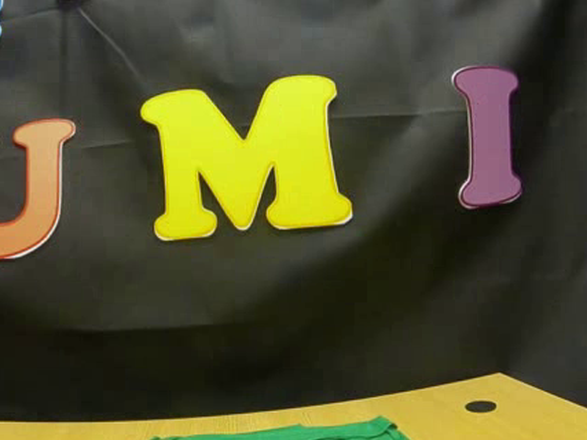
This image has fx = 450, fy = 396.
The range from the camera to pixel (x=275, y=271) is 0.735 metres.
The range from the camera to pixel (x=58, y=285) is 0.666 metres.
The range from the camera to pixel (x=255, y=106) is 0.754 metres.
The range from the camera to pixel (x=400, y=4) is 0.795 metres.
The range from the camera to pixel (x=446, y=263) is 0.797 metres.
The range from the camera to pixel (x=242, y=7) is 0.764 metres.
